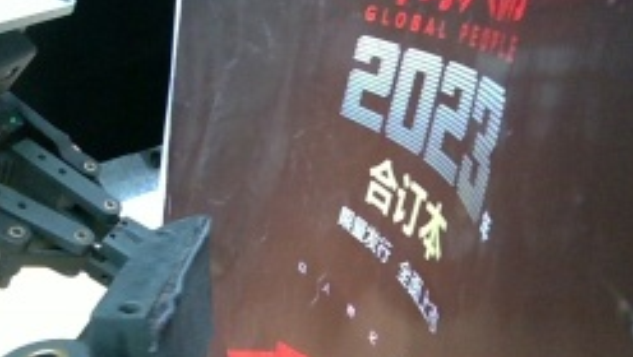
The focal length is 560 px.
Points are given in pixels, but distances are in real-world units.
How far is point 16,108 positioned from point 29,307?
184mm

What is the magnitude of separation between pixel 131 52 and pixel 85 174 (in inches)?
47.39

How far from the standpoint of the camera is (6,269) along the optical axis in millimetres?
197

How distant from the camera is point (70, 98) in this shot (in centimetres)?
131.5

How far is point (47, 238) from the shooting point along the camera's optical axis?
0.655 feet

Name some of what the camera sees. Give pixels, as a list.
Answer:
- cover (473, 169)

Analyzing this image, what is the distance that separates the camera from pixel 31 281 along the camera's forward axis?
1.236 ft

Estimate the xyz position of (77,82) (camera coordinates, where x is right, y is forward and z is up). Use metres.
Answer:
(-0.562, 1.306, 0.224)

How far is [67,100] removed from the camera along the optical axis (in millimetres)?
1314

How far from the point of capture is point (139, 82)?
1.405 meters

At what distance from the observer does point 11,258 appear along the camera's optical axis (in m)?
0.195

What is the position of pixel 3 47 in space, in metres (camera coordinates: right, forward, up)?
(-0.108, 0.192, 0.045)

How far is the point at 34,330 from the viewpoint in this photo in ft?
1.110
